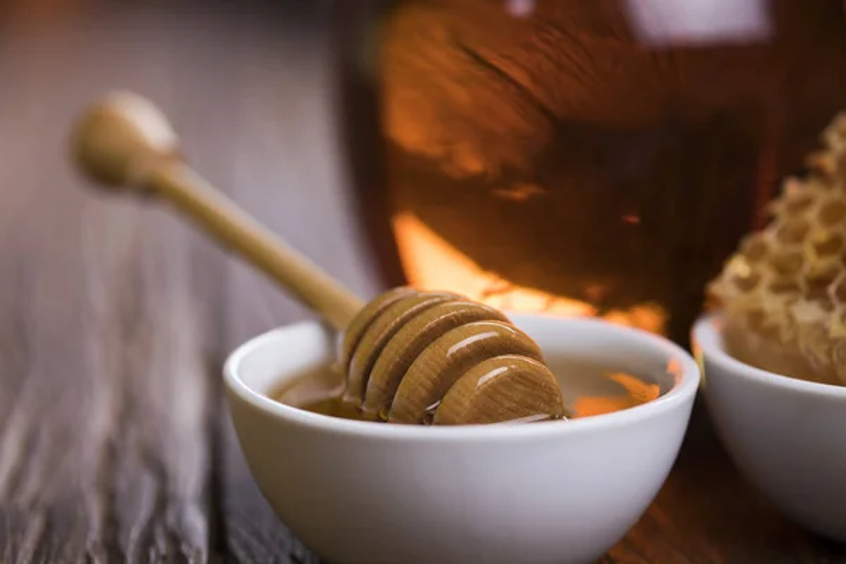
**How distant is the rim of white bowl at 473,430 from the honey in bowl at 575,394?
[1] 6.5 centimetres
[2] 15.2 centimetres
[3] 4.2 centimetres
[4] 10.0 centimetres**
[1]

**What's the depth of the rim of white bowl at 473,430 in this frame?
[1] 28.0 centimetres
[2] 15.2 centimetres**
[1]

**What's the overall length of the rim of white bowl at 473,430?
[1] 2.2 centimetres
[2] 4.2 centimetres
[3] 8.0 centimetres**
[3]

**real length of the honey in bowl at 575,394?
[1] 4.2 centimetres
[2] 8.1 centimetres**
[2]

